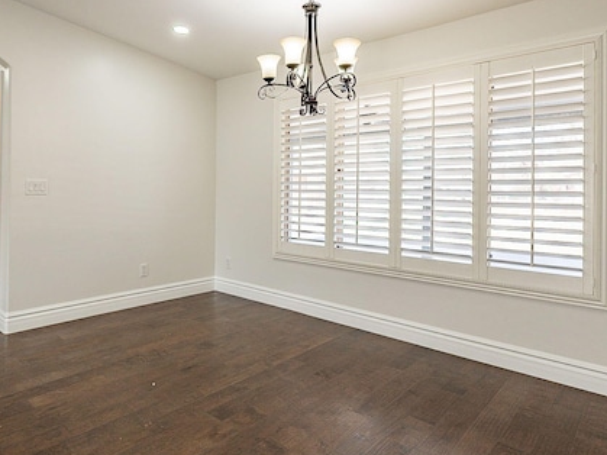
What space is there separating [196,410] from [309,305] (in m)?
2.09

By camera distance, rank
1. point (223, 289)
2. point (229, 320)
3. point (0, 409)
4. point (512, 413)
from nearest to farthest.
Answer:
point (0, 409), point (512, 413), point (229, 320), point (223, 289)

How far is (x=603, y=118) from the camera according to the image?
9.57ft

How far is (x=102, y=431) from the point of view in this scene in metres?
2.05

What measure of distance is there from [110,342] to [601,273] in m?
3.48

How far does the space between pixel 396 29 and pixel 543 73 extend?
1.15m

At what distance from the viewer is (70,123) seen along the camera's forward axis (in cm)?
344

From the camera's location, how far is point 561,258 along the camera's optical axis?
10.1 ft

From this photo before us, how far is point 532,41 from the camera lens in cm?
310

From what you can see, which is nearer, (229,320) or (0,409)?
(0,409)

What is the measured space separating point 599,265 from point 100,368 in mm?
3337

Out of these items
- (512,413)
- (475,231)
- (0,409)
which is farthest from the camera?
(475,231)

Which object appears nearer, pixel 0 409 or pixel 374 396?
pixel 0 409

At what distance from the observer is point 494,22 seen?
325cm

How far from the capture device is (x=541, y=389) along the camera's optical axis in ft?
9.91

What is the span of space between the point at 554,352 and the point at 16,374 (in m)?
3.60

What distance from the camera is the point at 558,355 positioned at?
3154 mm

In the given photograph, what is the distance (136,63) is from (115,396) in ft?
10.4

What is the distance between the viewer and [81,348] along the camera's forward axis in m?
3.04

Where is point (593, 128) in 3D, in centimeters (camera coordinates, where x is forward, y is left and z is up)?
(295, -183, 65)

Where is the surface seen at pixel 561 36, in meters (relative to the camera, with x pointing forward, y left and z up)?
(3.01, -1.70, 1.29)

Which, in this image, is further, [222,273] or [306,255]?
[222,273]

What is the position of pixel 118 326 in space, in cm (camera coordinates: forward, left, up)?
(357, 167, -89)
